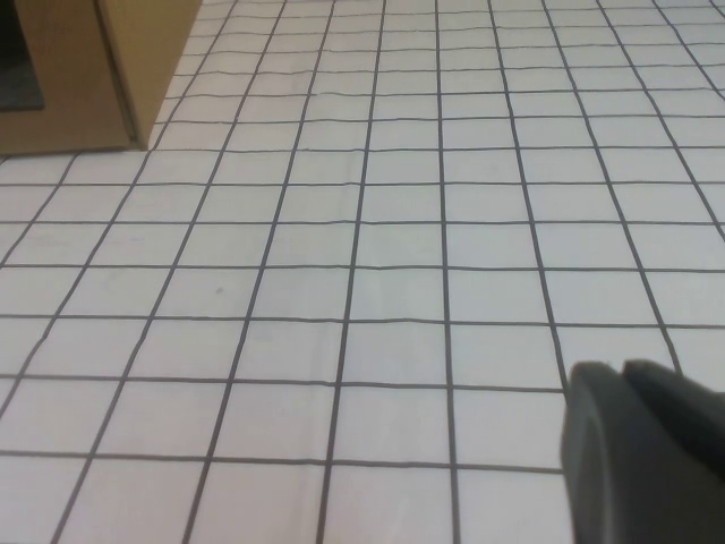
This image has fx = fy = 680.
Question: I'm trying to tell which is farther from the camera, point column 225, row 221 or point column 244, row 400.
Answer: point column 225, row 221

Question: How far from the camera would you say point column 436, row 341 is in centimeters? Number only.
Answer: 31.5

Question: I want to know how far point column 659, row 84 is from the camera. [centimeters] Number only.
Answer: 49.7

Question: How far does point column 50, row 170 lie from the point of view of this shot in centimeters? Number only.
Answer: 45.1

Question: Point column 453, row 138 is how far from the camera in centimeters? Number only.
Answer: 45.4

